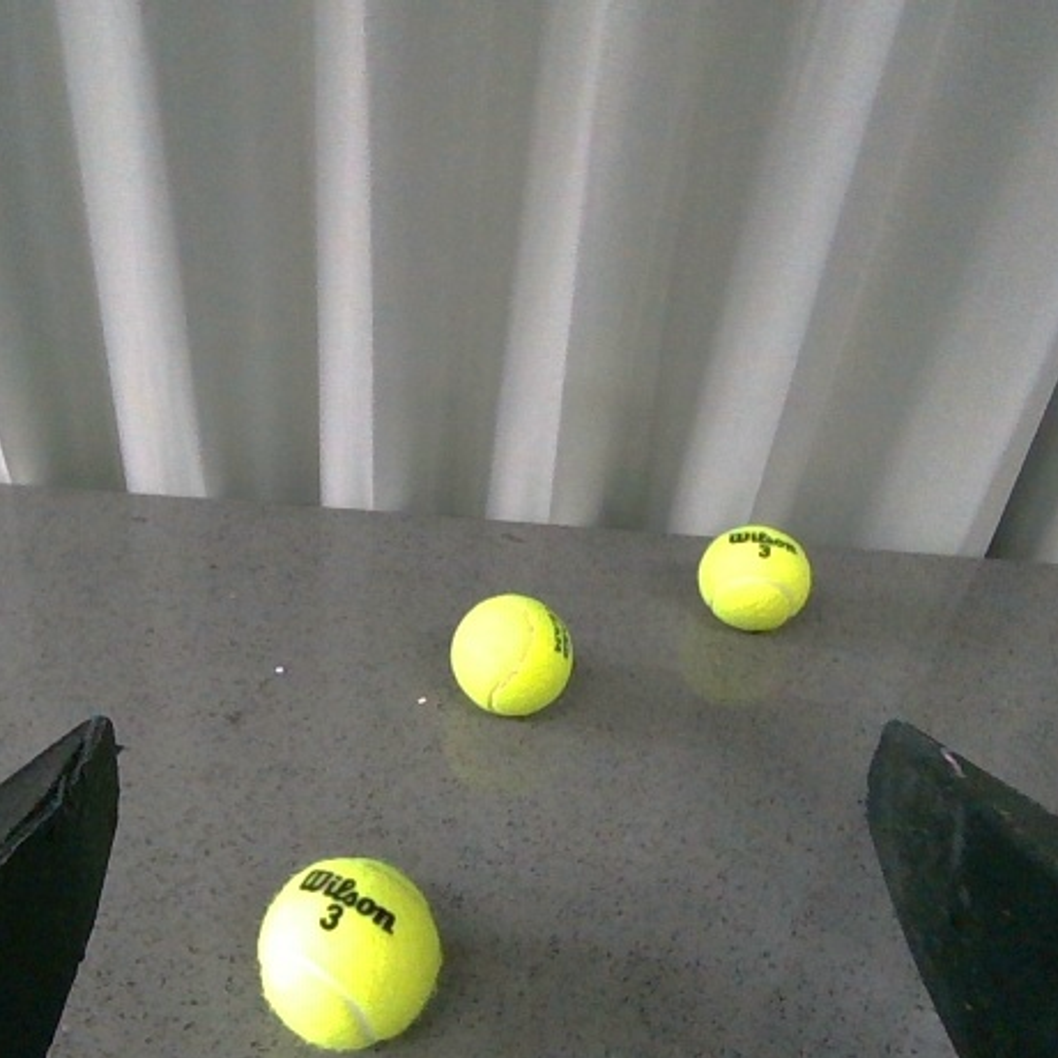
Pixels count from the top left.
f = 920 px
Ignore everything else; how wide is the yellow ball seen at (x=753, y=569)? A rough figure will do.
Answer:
About 0.07 metres
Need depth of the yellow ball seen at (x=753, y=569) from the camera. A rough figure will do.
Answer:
About 0.58 metres
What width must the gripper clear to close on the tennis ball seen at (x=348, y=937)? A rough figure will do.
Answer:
About 0.07 metres
